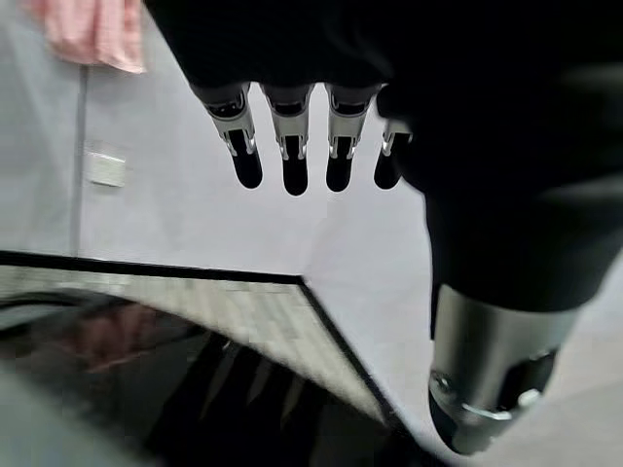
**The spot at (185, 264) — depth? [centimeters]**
Somewhere near 104.1 cm.

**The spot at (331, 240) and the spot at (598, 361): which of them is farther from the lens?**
The spot at (331, 240) is the farther one.

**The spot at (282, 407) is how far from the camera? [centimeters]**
Approximately 14.3 cm.

